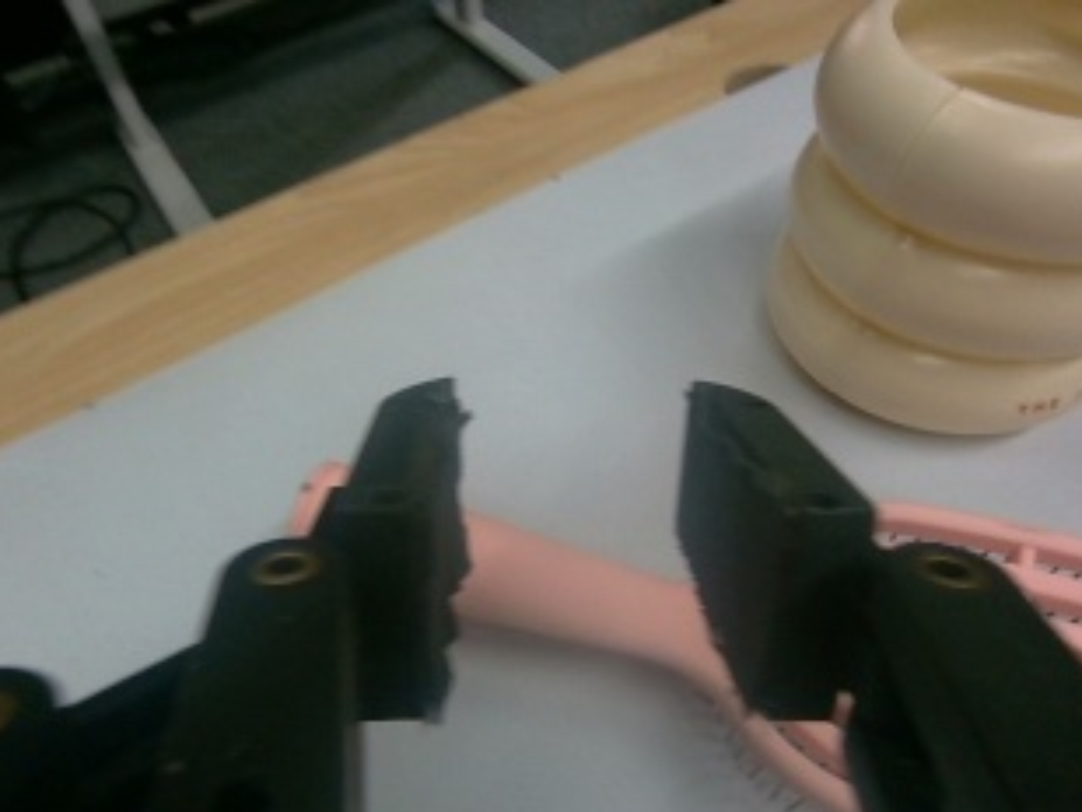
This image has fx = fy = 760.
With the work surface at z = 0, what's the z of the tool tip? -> approximately 96 millimetres
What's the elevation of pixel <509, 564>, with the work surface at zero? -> approximately 27 millimetres
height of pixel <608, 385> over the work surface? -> approximately 0 millimetres
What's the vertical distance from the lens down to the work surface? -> approximately 191 millimetres
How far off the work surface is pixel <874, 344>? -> approximately 30 millimetres
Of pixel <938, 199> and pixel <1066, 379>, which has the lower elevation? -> pixel <1066, 379>
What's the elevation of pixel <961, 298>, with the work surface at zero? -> approximately 55 millimetres
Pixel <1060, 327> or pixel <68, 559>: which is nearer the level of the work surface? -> pixel <68, 559>
